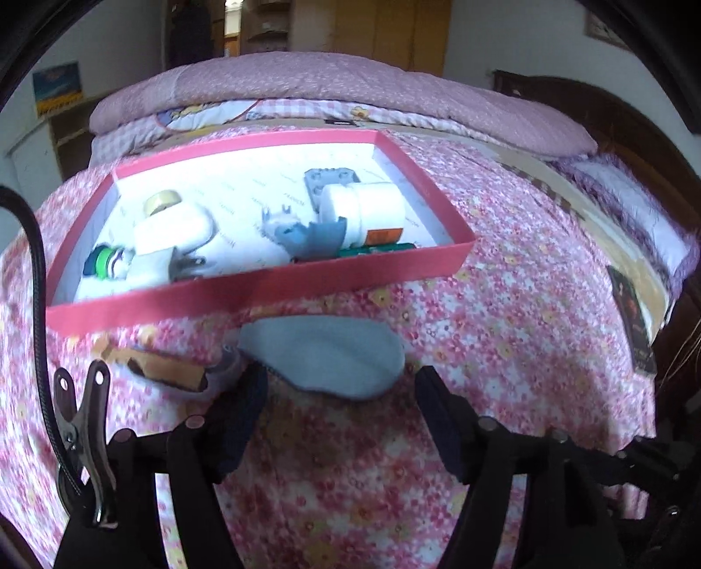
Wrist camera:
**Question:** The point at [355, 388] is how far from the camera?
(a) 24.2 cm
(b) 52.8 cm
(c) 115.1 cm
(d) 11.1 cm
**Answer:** d

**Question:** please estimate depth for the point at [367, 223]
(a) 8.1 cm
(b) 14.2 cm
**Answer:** b

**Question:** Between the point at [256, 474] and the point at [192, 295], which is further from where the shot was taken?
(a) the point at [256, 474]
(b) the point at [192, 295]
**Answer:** b

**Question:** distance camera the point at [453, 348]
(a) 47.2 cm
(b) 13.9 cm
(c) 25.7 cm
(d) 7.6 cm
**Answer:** b

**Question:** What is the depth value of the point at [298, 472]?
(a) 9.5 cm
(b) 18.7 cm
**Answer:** a

